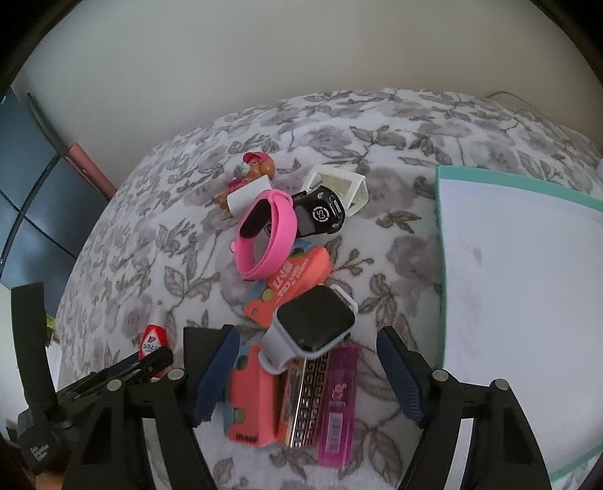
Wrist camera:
Query: The spot at column 371, row 436 vs the spot at column 415, row 300, which is nearer the lens?
Result: The spot at column 371, row 436.
Query: The harmonica @ column 307, row 405 vs the spot at column 312, row 270, which is nearer the lens?
Result: The harmonica @ column 307, row 405.
Query: The spot at column 215, row 158 vs the spot at column 227, row 452, which is nearer the lens?
Result: The spot at column 227, row 452.
